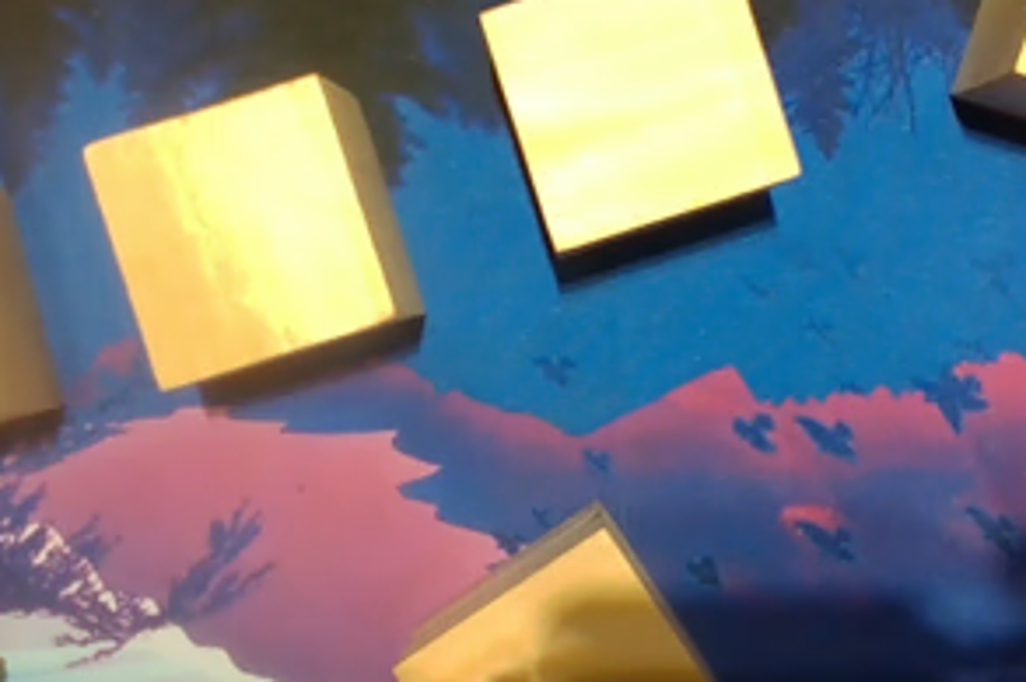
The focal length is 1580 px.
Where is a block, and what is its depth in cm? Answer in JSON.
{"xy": [632, 57], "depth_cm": 36.7}
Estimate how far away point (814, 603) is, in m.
0.426
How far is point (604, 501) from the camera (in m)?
0.426
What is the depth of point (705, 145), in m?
0.367
